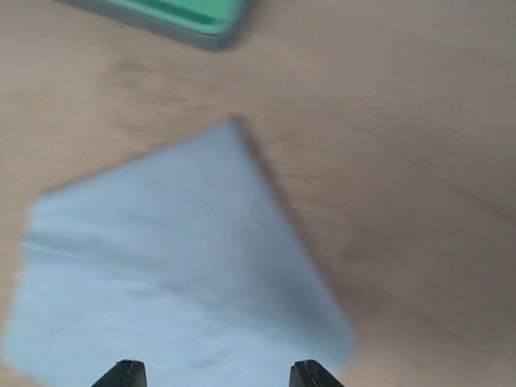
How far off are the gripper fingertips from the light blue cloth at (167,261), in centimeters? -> about 7 cm
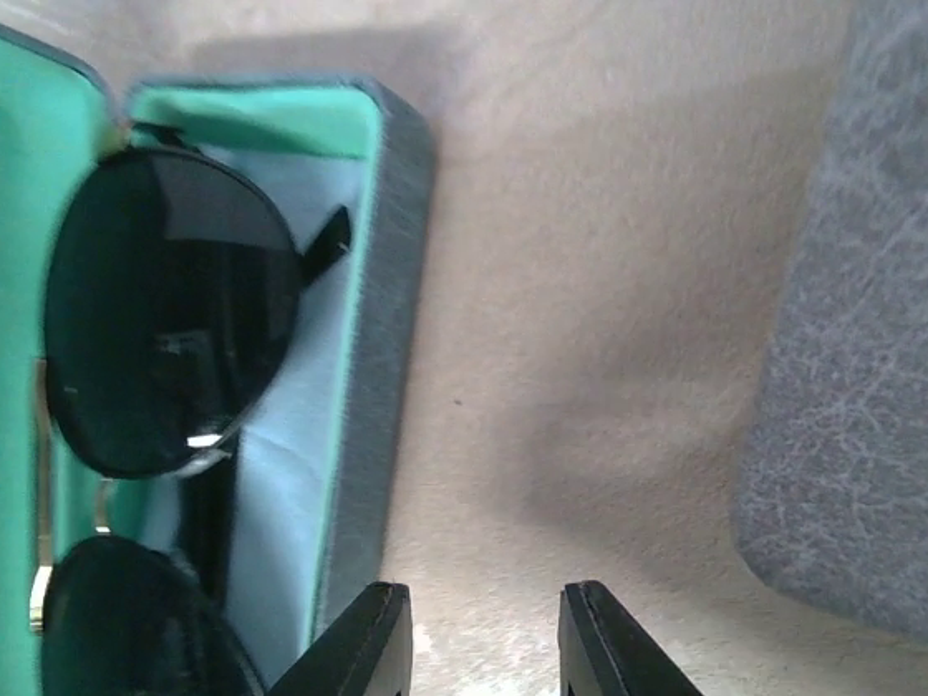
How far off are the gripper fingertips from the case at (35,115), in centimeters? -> about 12 cm
